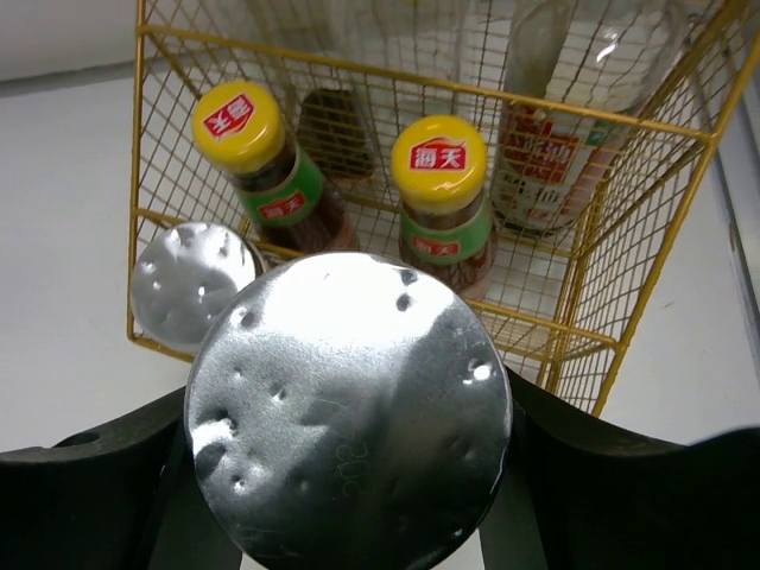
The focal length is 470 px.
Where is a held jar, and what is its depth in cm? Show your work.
Location: (348, 410)
Edges: (184, 411), (511, 411)
Apparent size = 511 - 184 = 327 px
Real size ≈ 5.6 cm
Depth = focal length * real size / apparent size = 470 * 5.6 / 327 = 8.0 cm
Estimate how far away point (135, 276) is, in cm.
19.4
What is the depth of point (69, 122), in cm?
44.9
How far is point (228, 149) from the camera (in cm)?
16.8
